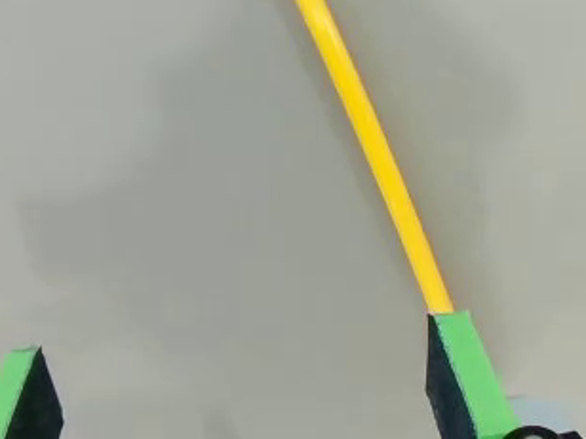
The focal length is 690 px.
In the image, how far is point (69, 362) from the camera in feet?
0.825

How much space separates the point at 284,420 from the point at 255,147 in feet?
0.352

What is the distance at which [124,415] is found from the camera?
0.259 meters

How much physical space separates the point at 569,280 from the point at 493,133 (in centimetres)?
6.3

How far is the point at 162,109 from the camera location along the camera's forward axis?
0.218 metres

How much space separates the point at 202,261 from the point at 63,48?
86 mm

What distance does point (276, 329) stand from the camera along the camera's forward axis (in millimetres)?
244

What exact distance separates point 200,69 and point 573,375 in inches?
7.08

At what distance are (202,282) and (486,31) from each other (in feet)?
0.417

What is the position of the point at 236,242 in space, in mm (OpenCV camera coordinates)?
(-19, 8, 233)

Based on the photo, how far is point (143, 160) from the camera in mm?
224

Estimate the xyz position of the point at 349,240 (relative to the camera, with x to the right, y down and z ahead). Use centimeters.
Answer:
(1.9, 0.7, 23.2)

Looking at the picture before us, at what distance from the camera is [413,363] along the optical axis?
0.248 meters

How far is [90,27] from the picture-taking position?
0.209 m

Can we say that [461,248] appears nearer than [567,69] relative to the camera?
No

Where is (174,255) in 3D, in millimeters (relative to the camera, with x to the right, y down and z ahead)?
(-41, 13, 236)

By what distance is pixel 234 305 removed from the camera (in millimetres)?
241

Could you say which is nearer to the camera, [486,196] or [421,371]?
[486,196]

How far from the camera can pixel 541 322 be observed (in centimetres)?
24.2

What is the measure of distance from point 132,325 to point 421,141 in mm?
121
